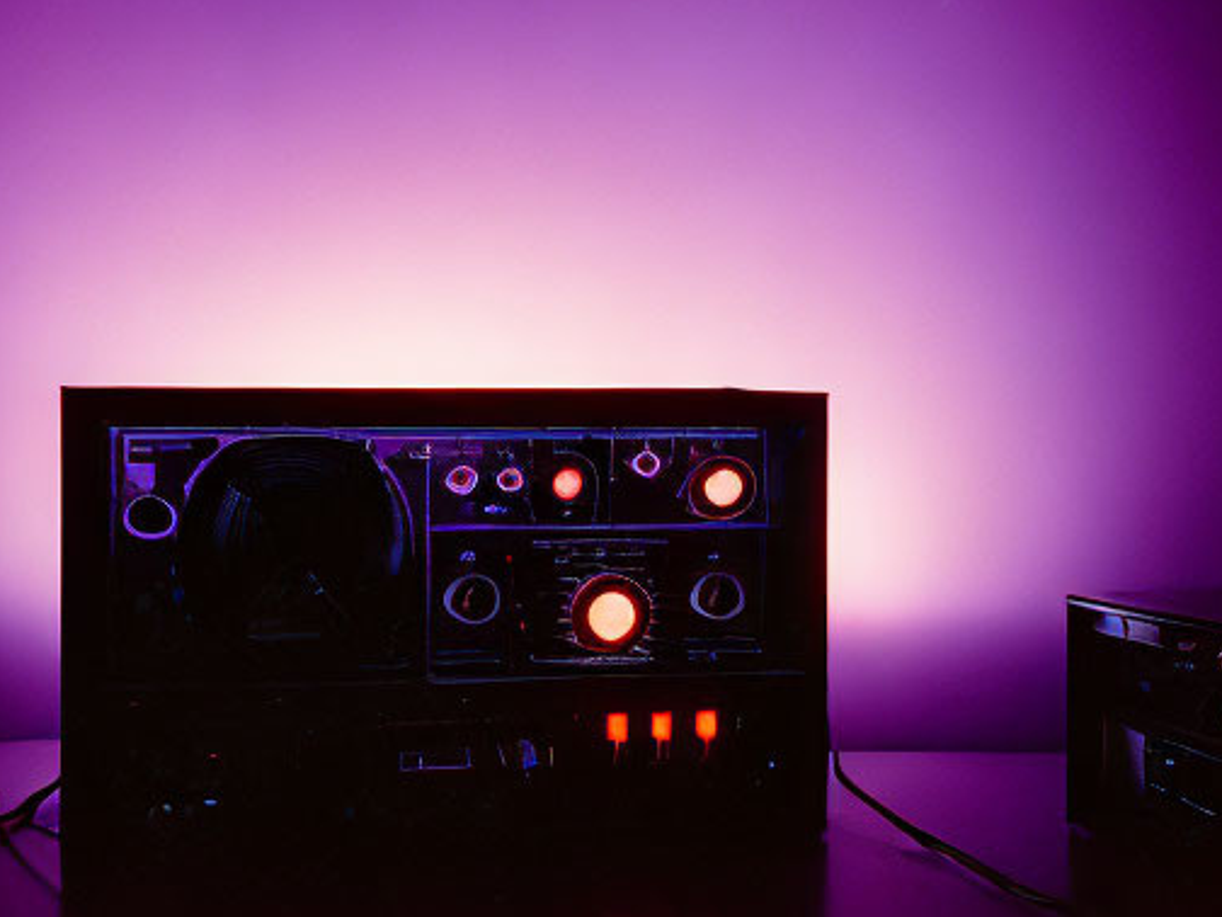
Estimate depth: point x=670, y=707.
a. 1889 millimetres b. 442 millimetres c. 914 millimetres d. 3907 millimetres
c. 914 millimetres
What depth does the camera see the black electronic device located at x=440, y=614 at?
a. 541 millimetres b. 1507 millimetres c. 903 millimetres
c. 903 millimetres
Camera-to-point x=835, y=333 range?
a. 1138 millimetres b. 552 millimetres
a. 1138 millimetres
